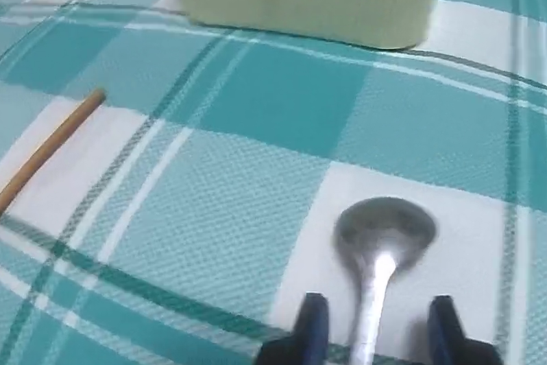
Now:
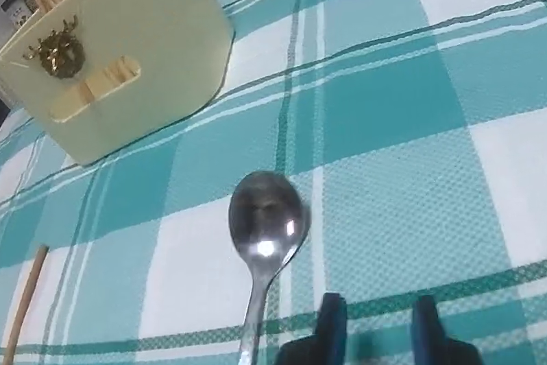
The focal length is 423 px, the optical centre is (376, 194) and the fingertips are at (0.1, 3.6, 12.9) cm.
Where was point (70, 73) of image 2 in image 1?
out of view
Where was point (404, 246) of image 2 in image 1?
out of view
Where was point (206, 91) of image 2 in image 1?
[410, 35]
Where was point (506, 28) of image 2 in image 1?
out of view
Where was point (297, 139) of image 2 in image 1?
[532, 167]
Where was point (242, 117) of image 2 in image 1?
[458, 96]
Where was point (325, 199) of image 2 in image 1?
out of view
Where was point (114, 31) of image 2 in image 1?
out of view
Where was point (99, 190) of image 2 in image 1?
[219, 66]
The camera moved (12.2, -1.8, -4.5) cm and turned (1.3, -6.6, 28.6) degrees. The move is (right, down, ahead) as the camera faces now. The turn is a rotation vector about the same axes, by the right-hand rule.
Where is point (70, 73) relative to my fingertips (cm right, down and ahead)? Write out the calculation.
Same point in image 1: out of view, so can't triangulate
Depth by eye ≈ 22.3 cm
Right of the camera ≈ -20.8 cm
Down from the camera ≈ -8.2 cm
Offset = (right, down, depth) - fingertips = (-20.8, -8.2, 22.3) - (0.1, 3.6, 12.9) = (-20.9, -11.8, 9.4) cm
Between the fingers? no
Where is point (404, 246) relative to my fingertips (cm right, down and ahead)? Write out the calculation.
Same point in image 1: out of view, so can't triangulate
Depth by eye ≈ 16.7 cm
Right of the camera = (x - centre x) * depth / focal length = (404 - 376) * 16.7 / 423 = 1.1 cm
Down from the camera = (y - centre y) * depth / focal length = (246 - 194) * 16.7 / 423 = 2.1 cm
Offset = (right, down, depth) - fingertips = (1.1, 2.1, 16.7) - (0.1, 3.6, 12.9) = (1.0, -1.5, 3.8) cm
Between the fingers? no
